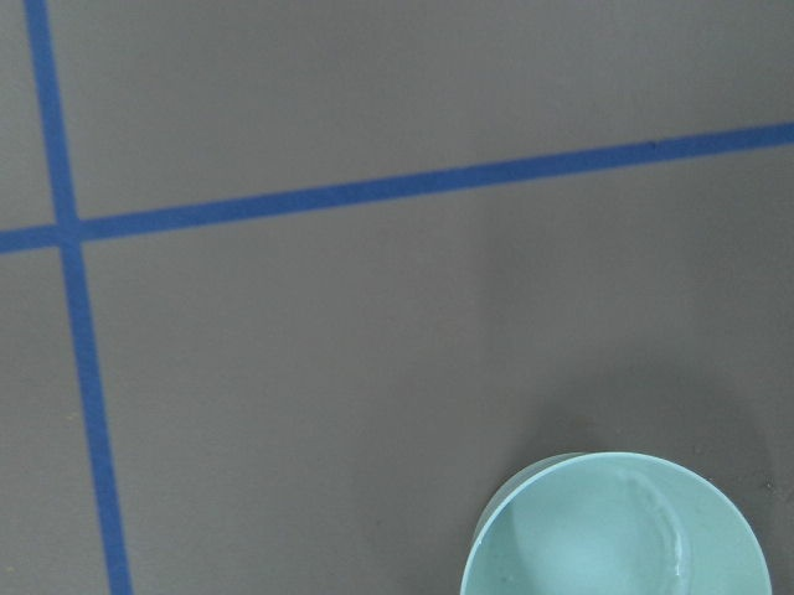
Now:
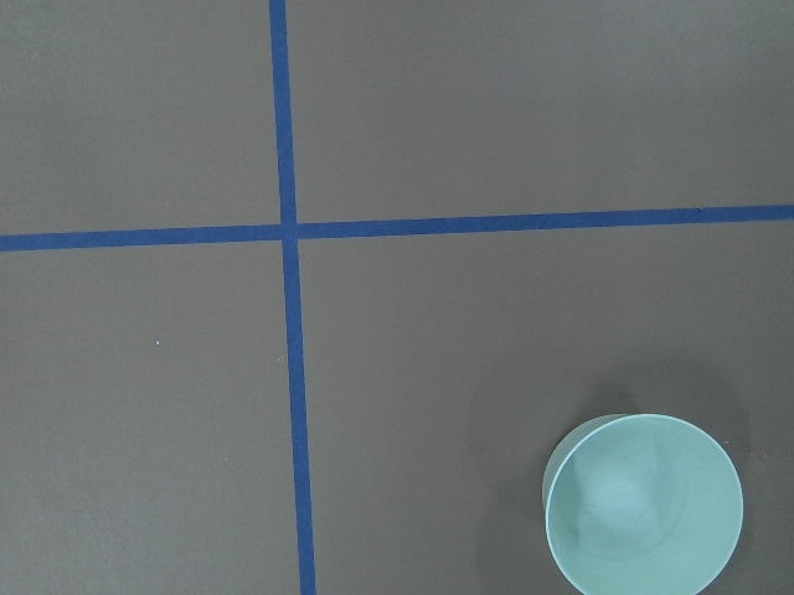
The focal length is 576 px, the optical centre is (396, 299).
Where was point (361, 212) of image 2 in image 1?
[167, 196]
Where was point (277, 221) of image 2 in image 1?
[50, 220]
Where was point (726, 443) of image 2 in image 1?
[736, 478]
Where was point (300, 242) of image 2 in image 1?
[85, 246]
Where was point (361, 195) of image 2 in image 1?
[165, 171]
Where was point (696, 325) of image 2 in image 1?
[670, 310]
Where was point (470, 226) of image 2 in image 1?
[326, 199]
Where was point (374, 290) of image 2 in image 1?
[196, 305]
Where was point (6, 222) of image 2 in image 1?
out of view
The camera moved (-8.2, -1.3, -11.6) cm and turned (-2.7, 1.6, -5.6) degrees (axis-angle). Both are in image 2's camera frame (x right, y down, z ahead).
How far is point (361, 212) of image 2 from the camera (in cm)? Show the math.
Match in image 1: (167, 196)
Lens distortion: small
With the camera's turn undone = (167, 196) rotated by (2.7, -1.6, 5.6) degrees = (158, 143)
Disparity in x = 158 - 361 = -203 px
Pixels from centre = 158 - 396 = -238 px
Depth = (focal length · move right - pixels from centre · move ahead) / disparity = (576 · (-8.2) - (-238) · (-11.6)) / (-203) = (-4723.2 - 2760.8) / (-203) = -7484 / (-203) = 36.9 cm
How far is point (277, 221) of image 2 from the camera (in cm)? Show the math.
Match in image 1: (50, 220)
Lens distortion: small
With the camera's turn undone = (50, 220) rotated by (2.7, -1.6, 5.6) degrees = (35, 155)
Disparity in x = 35 - 277 = -242 px
Pixels from centre = 35 - 396 = -361 px
Depth = (focal length · move right - pixels from centre · move ahead) / disparity = (576 · (-8.2) - (-361) · (-11.6)) / (-242) = (-4723.2 - 4187.6) / (-242) = -8910.8 / (-242) = 36.8 cm
